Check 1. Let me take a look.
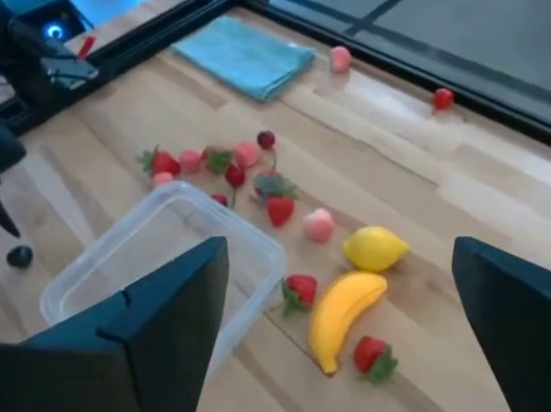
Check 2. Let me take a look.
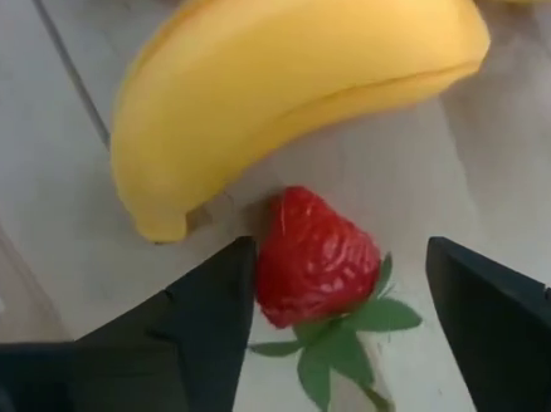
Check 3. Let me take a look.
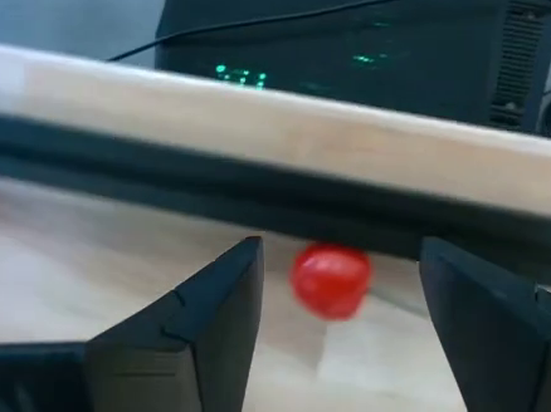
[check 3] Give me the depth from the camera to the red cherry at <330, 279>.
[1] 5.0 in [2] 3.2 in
1
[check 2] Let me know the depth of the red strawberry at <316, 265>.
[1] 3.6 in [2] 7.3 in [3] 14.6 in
1
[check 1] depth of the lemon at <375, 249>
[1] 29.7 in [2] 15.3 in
2
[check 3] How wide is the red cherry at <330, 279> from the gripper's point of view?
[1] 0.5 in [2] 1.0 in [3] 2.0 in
2
